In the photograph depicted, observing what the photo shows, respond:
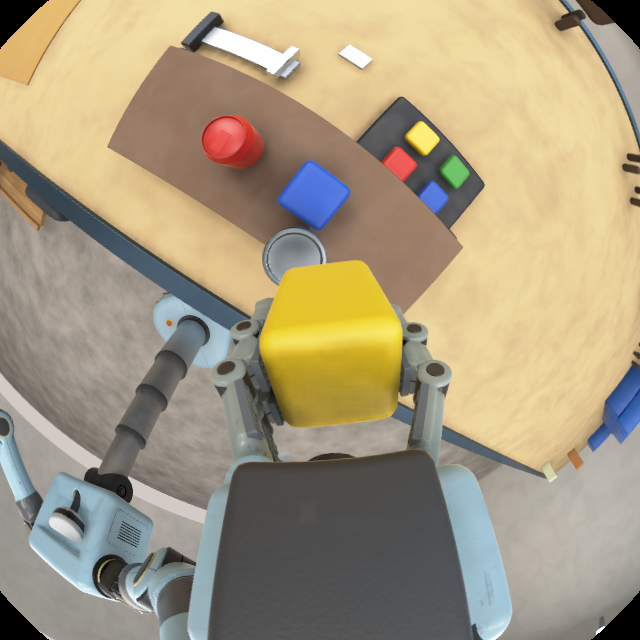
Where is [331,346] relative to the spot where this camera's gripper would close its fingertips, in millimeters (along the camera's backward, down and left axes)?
(57, 3, 3)

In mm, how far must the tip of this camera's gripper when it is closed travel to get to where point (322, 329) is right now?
57

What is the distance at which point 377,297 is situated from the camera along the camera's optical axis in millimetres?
104

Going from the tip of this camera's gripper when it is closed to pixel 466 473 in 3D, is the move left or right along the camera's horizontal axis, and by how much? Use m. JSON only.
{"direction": "right", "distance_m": 0.027}

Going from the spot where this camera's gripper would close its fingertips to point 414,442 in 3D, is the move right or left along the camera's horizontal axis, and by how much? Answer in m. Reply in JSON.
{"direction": "right", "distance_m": 0.024}

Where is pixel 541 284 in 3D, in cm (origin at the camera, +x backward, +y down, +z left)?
(-50.7, -9.9, -61.5)

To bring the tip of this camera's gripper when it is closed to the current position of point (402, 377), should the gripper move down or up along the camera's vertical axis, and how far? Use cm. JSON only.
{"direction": "down", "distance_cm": 1.8}

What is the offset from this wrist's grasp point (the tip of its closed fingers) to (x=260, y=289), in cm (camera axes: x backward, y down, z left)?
(-34.4, -6.6, 12.5)

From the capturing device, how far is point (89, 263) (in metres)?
1.227

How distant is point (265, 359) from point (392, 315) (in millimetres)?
50

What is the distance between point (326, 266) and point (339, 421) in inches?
3.48

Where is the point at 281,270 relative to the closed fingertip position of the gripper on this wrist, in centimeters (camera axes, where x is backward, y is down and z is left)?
(-13.4, -6.2, 5.0)

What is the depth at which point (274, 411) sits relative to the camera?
11.2cm

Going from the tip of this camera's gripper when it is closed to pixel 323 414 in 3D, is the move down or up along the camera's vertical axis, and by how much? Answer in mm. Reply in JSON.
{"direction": "down", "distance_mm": 35}

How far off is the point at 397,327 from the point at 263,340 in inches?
1.93

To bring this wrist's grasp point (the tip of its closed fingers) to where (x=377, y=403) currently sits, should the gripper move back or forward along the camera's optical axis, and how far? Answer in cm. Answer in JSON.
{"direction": "back", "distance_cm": 4.3}

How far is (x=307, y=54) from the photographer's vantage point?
0.268 meters

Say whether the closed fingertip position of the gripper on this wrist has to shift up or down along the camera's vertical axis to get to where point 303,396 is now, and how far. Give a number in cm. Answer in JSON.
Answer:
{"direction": "down", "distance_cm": 2.5}

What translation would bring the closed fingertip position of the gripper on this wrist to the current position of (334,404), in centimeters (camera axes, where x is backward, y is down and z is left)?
(4.3, 2.9, 0.1)

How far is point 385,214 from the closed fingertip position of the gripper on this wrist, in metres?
0.266
